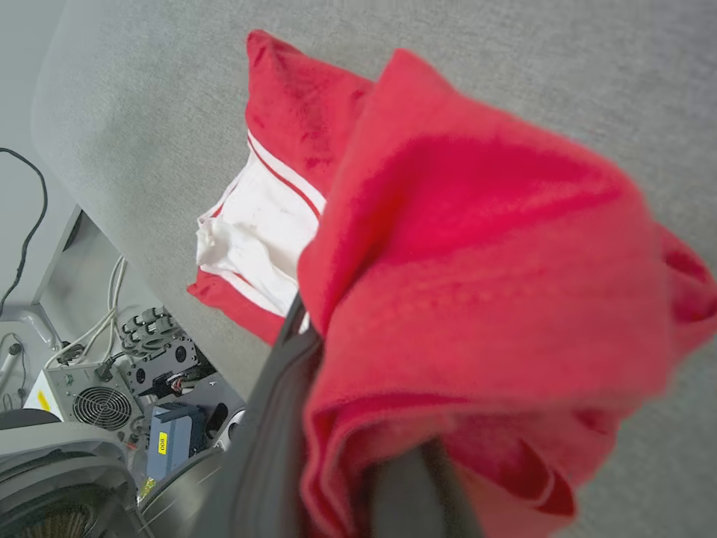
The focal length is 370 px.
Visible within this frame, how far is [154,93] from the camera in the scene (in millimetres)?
300

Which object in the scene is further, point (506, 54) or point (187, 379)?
point (187, 379)

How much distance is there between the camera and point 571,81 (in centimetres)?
16.1

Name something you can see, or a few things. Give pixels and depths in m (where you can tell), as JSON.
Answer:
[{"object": "red cloth", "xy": [488, 246]}, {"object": "fan box", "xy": [92, 403], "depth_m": 0.789}]

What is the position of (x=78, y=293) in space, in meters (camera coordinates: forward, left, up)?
(1.162, 0.953, -0.083)

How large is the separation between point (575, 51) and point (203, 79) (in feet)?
0.807

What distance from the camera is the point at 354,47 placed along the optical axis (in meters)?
0.211

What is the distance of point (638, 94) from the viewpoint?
0.150m

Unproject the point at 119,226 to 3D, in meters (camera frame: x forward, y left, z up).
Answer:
(0.318, 0.219, 0.040)

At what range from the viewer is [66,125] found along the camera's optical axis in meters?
0.384

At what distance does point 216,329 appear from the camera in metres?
0.250

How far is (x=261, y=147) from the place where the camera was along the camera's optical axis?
0.200 m

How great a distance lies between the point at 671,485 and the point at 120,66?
0.483 metres

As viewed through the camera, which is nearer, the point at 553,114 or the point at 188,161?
the point at 553,114

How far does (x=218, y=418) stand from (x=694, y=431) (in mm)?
546

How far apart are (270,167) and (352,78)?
0.063 metres

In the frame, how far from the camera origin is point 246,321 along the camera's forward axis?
0.233 meters

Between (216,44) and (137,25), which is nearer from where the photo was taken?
(216,44)
